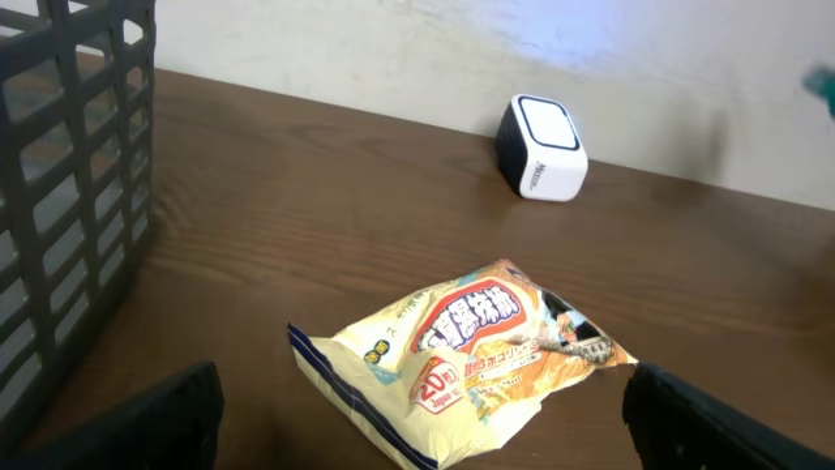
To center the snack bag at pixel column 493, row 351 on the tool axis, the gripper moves 4.5 cm to the right and 10.3 cm down.
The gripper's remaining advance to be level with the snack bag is 12.9 cm.
